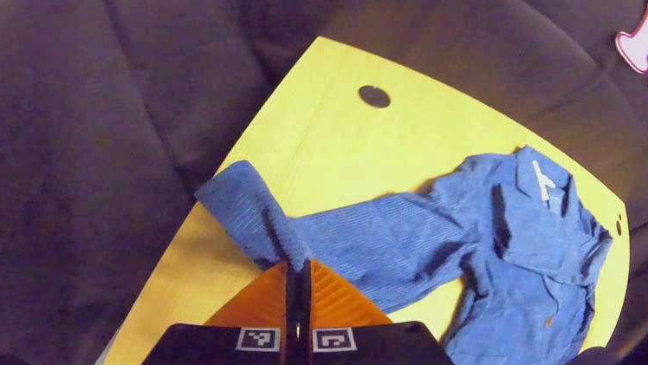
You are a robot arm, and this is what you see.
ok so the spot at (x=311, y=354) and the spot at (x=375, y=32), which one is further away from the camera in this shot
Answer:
The spot at (x=375, y=32).
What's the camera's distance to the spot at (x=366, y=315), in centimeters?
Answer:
9.5 cm.
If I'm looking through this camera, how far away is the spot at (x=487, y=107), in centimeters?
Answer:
46.4 cm.
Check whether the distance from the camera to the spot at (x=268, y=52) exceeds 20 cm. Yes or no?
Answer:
Yes.
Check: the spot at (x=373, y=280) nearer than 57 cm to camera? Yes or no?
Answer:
Yes.
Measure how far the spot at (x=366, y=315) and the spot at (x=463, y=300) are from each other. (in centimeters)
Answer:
23.2 cm.
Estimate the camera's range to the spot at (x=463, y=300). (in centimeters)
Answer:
25.5 cm.
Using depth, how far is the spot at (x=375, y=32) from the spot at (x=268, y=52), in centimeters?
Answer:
23.2 cm.
